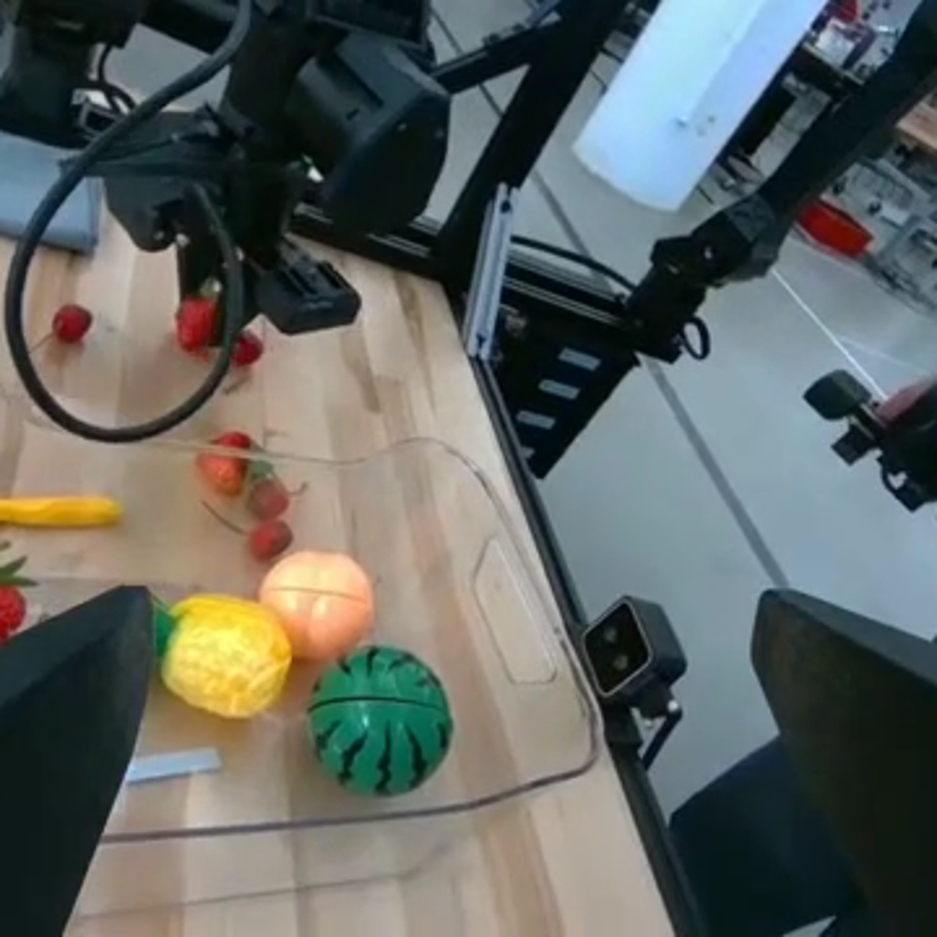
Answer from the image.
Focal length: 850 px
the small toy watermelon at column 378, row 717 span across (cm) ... 6.0
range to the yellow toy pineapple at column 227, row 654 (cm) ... 34.7
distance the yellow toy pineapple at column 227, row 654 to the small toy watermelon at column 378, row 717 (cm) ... 6.7
